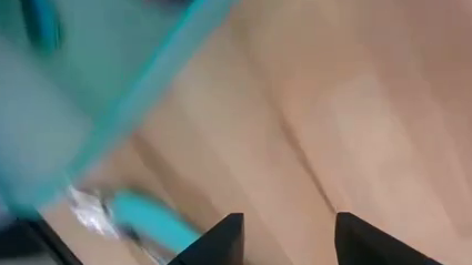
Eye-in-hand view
[request] When the teal bin @ <29, 110> is moved to the teal spoon handle @ <143, 215>, does it go right or left in the photo?
[reply] right
[request] To reach the teal bin @ <29, 110>, which vertical direction in the picture must the teal spoon handle @ <143, 215> travel?
[reply] up
